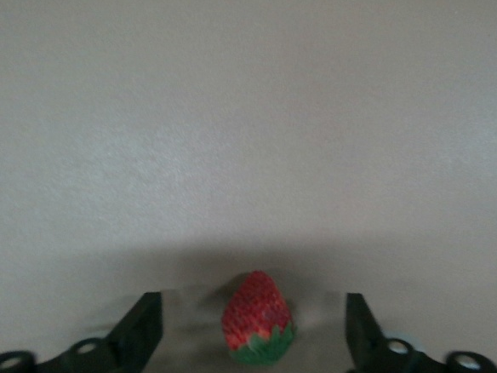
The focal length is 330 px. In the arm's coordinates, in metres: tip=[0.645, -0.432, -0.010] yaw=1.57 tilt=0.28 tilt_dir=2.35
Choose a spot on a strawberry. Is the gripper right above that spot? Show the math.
Strawberry: at (256, 320)
Spot straight below the gripper: (254, 302)
Offset right in the image ≈ -0.003 m
Offset up in the image ≈ 0.000 m
Image right, in the arm's axes = (cos(yaw), sin(yaw)) = (cos(1.57), sin(1.57)) = (0.001, 1.000)
Image up, in the arm's axes = (-sin(yaw), cos(yaw)) = (-1.000, 0.001)
Move = offset right · image right + offset up · image up = -0.003 · (0.001, 1.000) + 0.000 · (-1.000, 0.001) = (0.000, -0.003) m
Goal = tip + move = (0.645, -0.432) + (0.000, -0.003) = (0.645, -0.435) m
Length of the move = √(0.000² + (-0.003)²) = 0.003 m
Lined up (within 0.02 m)? 0.003 < 0.02, so yes
